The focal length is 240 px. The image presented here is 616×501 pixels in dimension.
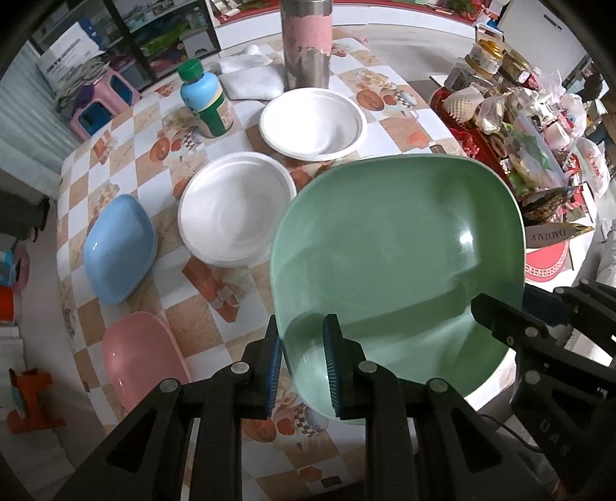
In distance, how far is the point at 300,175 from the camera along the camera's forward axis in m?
0.28

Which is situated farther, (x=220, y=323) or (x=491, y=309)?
(x=220, y=323)

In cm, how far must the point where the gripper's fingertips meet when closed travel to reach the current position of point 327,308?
1.7

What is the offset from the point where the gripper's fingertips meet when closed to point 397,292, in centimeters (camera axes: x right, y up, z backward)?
(5.8, 1.7, -0.2)

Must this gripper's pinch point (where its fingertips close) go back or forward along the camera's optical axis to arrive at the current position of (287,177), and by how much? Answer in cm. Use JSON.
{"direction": "forward", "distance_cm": 10.4}

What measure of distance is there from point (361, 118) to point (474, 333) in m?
0.27

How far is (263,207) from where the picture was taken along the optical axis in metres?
0.27

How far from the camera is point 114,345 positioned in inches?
9.16

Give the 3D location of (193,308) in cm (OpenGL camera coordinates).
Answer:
(-13.0, -5.5, -25.9)

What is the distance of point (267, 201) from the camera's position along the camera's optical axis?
271 millimetres

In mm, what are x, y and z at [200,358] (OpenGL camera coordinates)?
(-123, -115, -249)

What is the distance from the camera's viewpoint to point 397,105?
0.30 metres

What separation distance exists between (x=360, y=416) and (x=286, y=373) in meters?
0.20

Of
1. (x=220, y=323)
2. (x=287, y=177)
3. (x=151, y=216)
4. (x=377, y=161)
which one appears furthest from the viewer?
(x=151, y=216)

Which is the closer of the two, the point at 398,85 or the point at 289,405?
the point at 289,405

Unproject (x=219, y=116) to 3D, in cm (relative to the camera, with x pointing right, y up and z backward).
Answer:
(-11.1, 19.6, -25.8)

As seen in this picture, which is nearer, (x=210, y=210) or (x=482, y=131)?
(x=210, y=210)

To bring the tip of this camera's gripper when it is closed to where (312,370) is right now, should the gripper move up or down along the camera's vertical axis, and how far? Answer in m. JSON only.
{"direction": "down", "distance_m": 0.027}

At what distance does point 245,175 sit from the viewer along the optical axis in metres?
0.26

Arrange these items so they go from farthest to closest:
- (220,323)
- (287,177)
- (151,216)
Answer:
(151,216) > (220,323) > (287,177)

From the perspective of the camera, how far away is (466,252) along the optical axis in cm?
12.3

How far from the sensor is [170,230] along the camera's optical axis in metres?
0.28

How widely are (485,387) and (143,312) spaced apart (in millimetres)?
473

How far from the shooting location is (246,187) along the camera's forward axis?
0.27 metres

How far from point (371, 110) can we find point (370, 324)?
1.077 feet

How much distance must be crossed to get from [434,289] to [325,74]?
0.33 meters

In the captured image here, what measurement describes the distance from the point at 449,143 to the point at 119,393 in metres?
0.61
